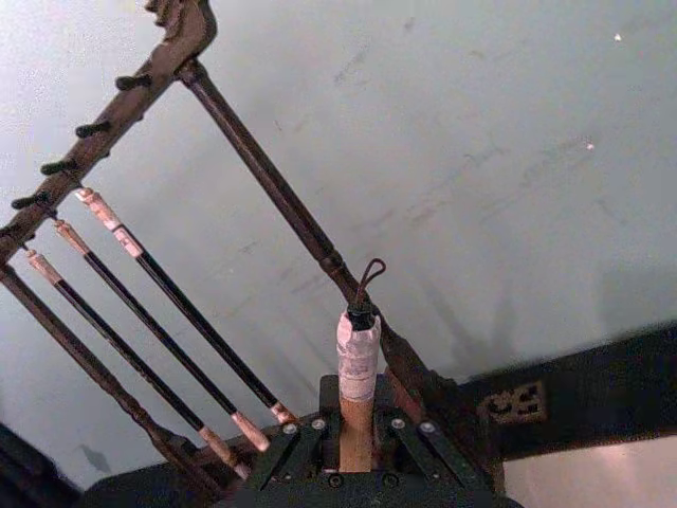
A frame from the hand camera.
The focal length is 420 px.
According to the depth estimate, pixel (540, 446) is 0.29 meters from the camera.
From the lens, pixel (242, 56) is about 0.30 meters away.
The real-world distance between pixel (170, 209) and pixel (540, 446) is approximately 0.37 meters.
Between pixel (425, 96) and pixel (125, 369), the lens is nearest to pixel (425, 96).
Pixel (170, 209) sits 0.40 meters from the camera.
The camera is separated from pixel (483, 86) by 0.27 meters.
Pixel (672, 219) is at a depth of 0.28 meters.
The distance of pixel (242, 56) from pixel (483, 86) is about 0.17 meters.
